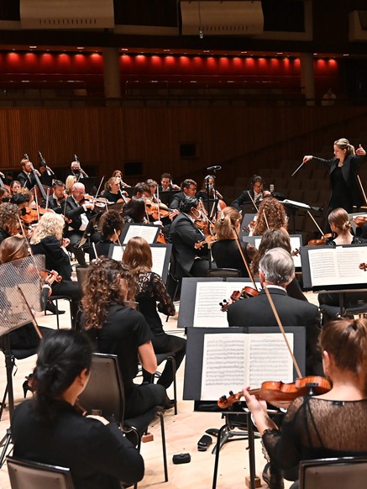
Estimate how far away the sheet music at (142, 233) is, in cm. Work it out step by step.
Edge pixels: (123, 234), (158, 234)
True span ≈ 33.6 cm
Apparent span = 158 − 123 = 35 px
Focal length ≈ 730 px
Distance = focal length × true span / apparent span = 730 × 33.6 / 35 = 700.8 cm
